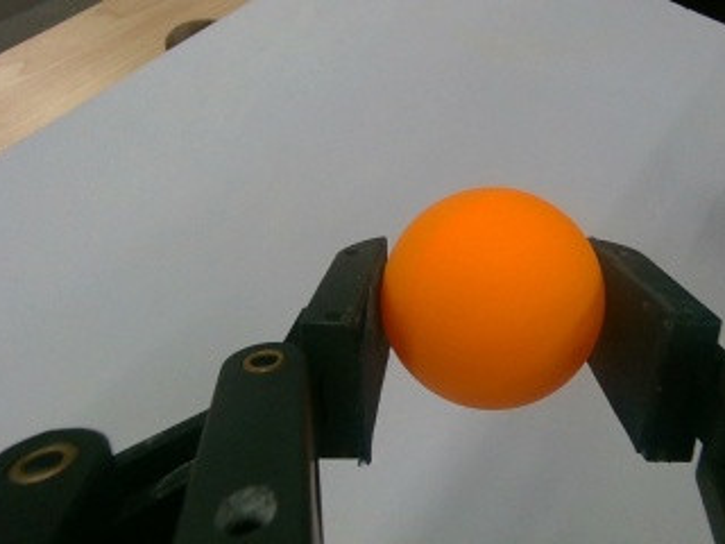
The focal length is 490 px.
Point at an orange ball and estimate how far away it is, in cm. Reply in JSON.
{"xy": [492, 289], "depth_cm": 8.2}
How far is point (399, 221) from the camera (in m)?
0.260
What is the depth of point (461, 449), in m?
0.205
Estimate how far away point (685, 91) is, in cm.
33.1
